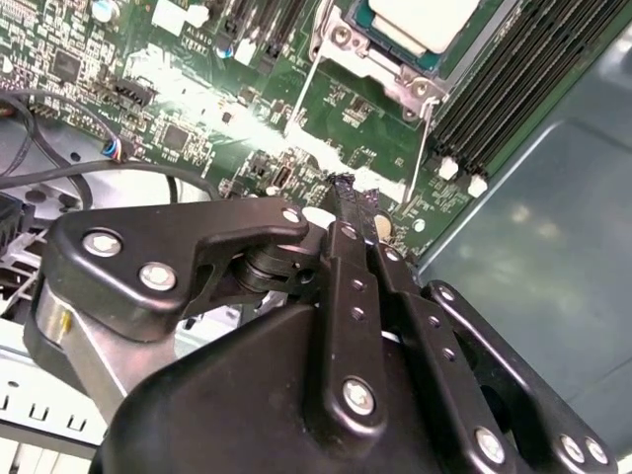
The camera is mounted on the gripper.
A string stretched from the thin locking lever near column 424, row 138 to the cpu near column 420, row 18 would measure 59 mm.
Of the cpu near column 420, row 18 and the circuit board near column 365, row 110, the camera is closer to the cpu.
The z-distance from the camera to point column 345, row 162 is 216 mm.
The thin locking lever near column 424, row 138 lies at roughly 208 mm from the camera.
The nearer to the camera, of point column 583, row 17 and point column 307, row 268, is point column 307, row 268.
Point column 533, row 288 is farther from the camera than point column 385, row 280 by 85 mm.
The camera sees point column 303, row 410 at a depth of 63 mm.
